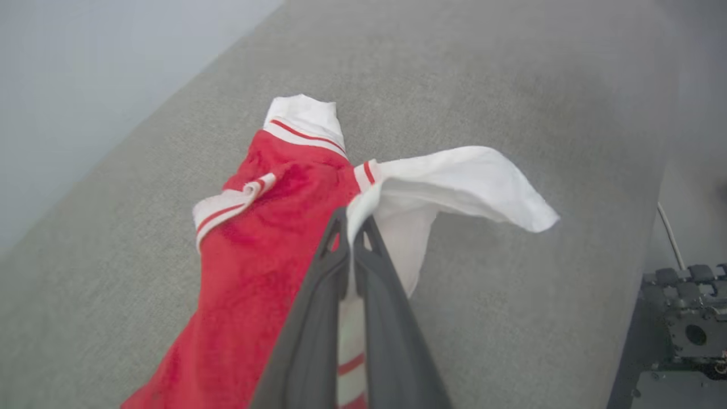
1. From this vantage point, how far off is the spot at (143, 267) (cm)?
21.4cm
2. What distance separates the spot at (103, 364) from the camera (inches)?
7.2in
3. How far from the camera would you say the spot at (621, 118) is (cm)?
23.5cm
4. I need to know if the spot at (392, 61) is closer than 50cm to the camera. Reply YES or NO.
YES
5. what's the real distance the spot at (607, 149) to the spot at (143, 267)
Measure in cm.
39.0cm
